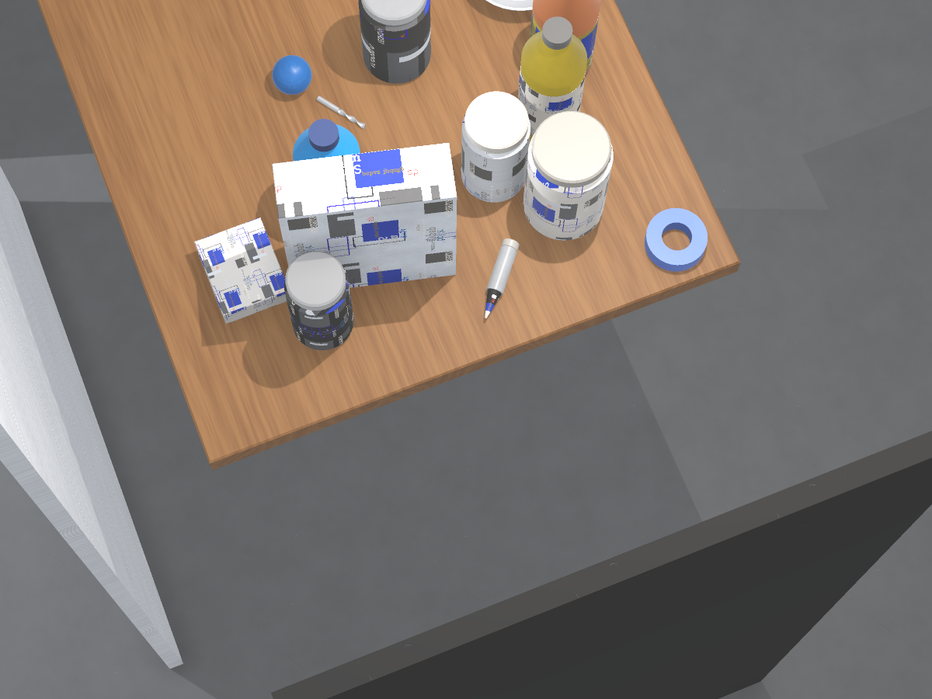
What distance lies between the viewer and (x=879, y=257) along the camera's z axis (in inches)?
116.23

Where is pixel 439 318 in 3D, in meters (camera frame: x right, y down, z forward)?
(-0.028, -0.033, 2.023)

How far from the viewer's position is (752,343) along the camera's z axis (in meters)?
2.905

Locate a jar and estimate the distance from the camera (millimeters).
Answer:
(567, 175), 1913 millimeters

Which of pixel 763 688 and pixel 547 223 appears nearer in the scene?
pixel 547 223

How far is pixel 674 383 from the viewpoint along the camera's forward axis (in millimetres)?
2884

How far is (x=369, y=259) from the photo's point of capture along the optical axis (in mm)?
1962

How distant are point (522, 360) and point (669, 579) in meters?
1.322

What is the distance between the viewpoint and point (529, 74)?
196.0 cm

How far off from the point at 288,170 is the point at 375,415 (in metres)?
1.050

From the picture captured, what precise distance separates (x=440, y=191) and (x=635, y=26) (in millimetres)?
1319

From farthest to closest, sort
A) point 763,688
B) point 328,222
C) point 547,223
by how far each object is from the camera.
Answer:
point 763,688 → point 547,223 → point 328,222

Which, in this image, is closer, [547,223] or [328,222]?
[328,222]

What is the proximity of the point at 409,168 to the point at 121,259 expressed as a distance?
1186mm

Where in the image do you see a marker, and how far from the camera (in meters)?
(500,272), 2.021 meters

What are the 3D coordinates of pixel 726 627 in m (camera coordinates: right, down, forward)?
(0.273, 0.290, 2.020)

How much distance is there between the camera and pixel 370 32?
201.2 centimetres

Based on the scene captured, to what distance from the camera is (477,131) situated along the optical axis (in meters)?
1.942

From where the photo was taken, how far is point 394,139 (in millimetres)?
2088
